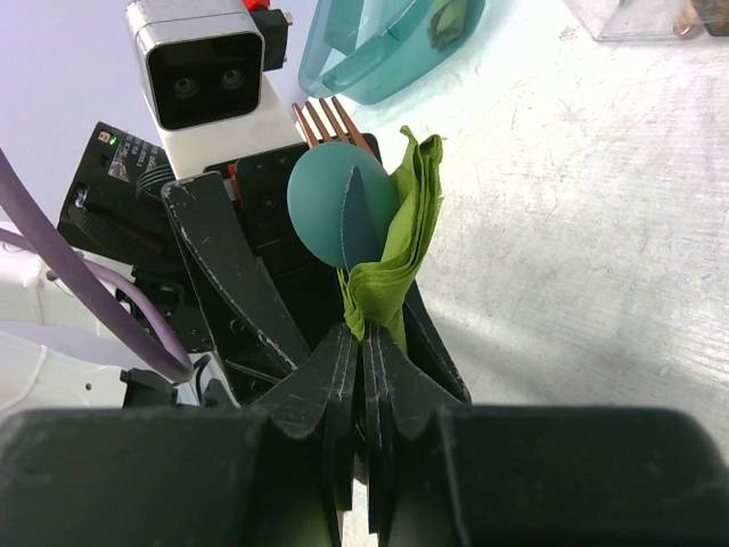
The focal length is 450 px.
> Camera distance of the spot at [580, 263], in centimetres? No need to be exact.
28 centimetres
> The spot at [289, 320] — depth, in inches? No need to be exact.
6 inches
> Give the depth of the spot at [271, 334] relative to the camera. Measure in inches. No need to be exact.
6 inches
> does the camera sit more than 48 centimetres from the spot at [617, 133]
no
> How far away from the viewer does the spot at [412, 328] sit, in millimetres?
163 millimetres
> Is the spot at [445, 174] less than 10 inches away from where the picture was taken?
no
